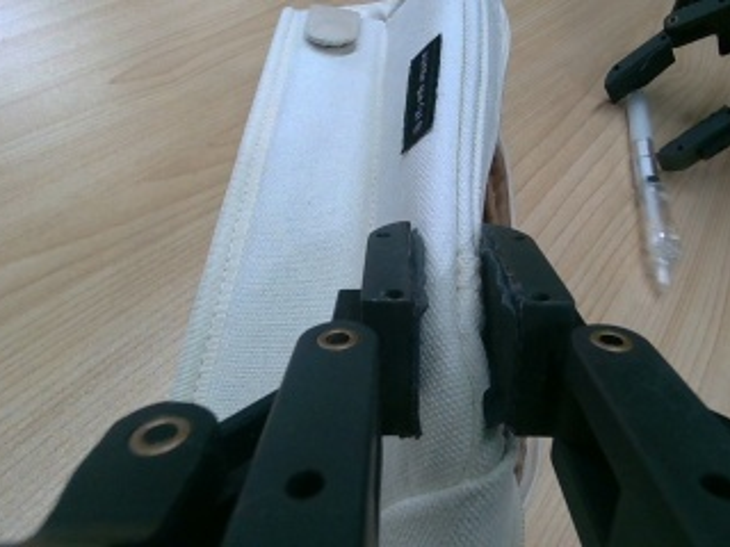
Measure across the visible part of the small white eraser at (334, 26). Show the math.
Physical size ≈ 2.5 cm
Opposite edges: (306, 26), (359, 26)
Size in the image = 359 - 306 = 53 px
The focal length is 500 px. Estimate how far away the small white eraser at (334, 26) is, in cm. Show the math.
Depth = focal length × physical size / size in the image = 500 × 2.5 / 53 = 23.6 cm
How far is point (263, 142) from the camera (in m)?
0.20
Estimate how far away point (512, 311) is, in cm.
8.5
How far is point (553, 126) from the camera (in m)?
0.27
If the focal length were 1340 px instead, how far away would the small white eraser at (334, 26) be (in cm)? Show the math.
Depth = focal length × physical size / size in the image = 1340 × 2.5 / 53 = 63.2 cm
